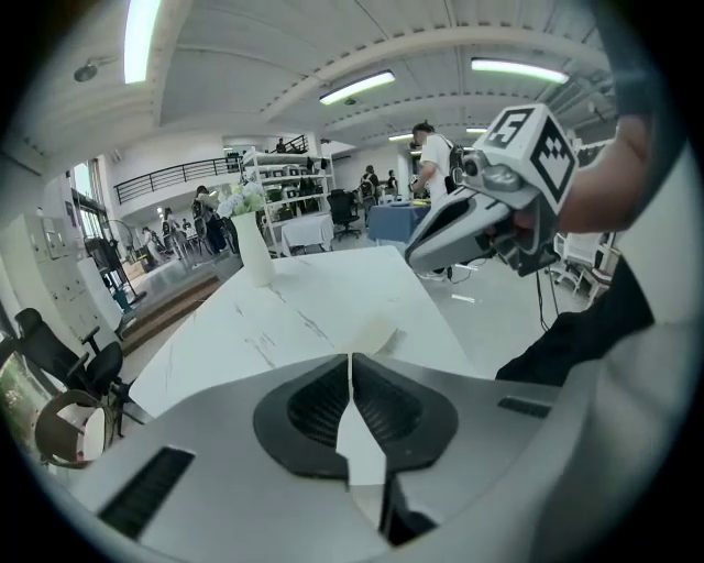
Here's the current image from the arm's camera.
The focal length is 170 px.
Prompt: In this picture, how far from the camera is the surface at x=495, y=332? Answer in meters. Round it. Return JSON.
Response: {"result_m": 1.07}

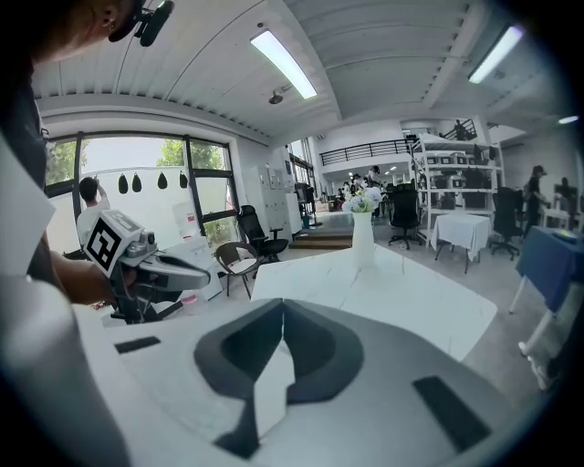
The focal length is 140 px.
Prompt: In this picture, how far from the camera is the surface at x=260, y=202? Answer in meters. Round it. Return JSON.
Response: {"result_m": 2.56}

